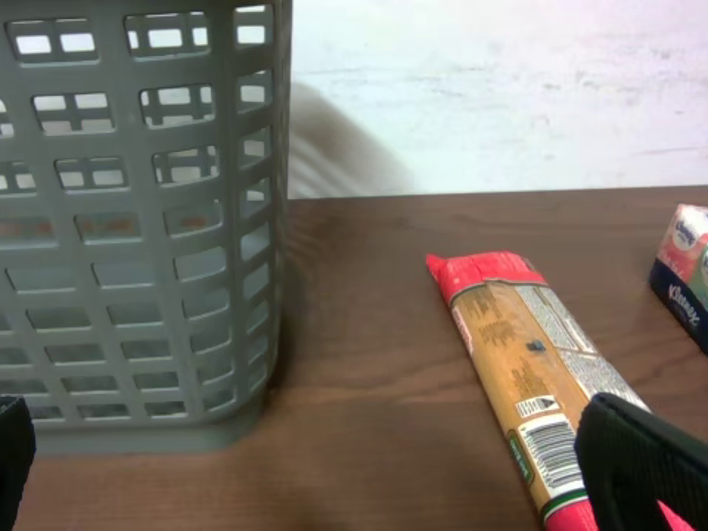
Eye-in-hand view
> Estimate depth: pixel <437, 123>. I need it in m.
0.585
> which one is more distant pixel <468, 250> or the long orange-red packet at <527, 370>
pixel <468, 250>
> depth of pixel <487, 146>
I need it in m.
0.605
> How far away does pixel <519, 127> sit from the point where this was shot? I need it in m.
0.595
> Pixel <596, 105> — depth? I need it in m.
0.586
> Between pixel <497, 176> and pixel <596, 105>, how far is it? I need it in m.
0.134
